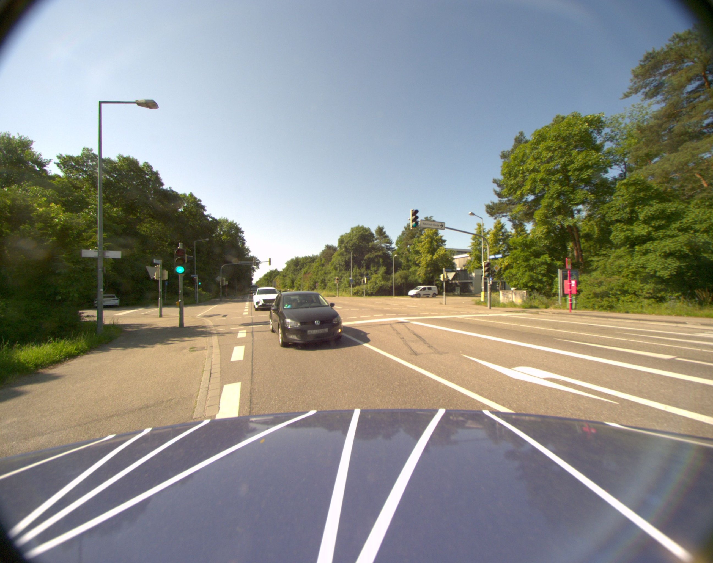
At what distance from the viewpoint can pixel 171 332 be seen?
1046 cm

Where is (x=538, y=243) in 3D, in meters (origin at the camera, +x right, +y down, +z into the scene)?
(15.95, -3.55, 22.12)

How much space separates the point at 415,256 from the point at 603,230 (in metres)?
26.8

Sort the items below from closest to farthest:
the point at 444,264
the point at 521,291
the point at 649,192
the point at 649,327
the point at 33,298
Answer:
the point at 33,298, the point at 649,327, the point at 649,192, the point at 521,291, the point at 444,264

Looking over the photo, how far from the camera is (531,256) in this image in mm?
21802

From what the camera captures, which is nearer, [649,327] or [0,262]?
[0,262]

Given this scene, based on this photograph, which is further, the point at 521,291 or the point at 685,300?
the point at 521,291

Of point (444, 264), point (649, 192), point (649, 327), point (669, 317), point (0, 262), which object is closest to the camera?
point (0, 262)

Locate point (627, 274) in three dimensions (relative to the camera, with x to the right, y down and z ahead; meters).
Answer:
(16.63, -0.61, 15.42)

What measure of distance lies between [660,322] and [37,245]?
2257 cm

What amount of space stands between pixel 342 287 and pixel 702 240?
1897 inches

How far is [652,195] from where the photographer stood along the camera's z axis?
48.3 ft

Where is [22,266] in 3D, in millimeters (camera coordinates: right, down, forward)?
(-9607, -502, 7161)

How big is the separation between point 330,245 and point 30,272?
64764 millimetres

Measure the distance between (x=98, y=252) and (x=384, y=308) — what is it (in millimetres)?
15476

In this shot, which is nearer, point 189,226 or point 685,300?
point 685,300

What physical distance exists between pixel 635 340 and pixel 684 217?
12.3 m

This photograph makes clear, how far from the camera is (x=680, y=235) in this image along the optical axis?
46.2 ft

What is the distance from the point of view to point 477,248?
48.2 meters

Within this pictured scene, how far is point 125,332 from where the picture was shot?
35.7 feet

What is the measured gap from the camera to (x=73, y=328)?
26.9ft

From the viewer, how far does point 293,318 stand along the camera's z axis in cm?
642

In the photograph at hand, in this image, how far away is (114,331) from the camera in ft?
32.5
